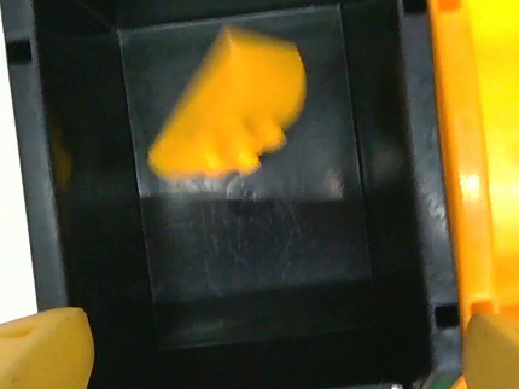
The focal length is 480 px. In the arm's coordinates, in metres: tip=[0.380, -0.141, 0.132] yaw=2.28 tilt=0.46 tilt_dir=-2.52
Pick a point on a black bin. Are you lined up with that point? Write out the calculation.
Black bin: pixel (21, 109)
Spot straight below the gripper: (264, 240)
Offset right in the picture ≈ -0.071 m
Offset up in the picture ≈ 0.049 m
Picture right, in the arm's axes = (cos(yaw), sin(yaw)) = (cos(2.28), sin(2.28)) = (-0.651, 0.759)
Picture up, in the arm's axes = (-sin(yaw), cos(yaw)) = (-0.759, -0.651)
Move = offset right × picture right + offset up × picture up = -0.071 × (-0.651, 0.759) + 0.049 × (-0.759, -0.651) = (0.009, -0.086) m
Target = tip + move = (0.380, -0.141) + (0.009, -0.086) = (0.389, -0.227) m
Distance to move = √(0.009² + (-0.086)²) = 0.086 m
Lined up (within 0.02 m)? 0.086 ≥ 0.02, so no
